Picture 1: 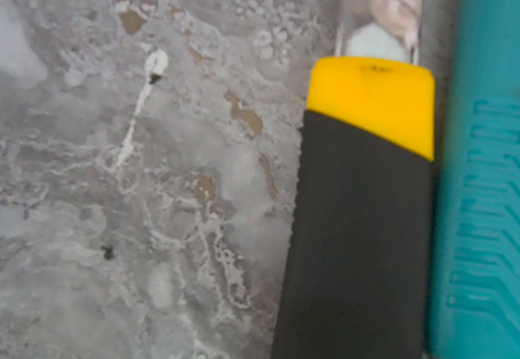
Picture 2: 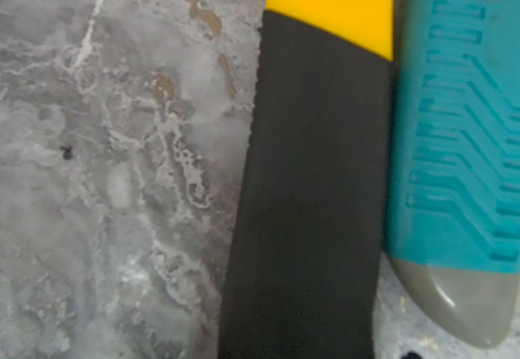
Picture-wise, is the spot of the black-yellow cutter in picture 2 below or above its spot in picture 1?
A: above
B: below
A
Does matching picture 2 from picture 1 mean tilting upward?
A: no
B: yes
A
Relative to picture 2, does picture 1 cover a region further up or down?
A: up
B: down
A
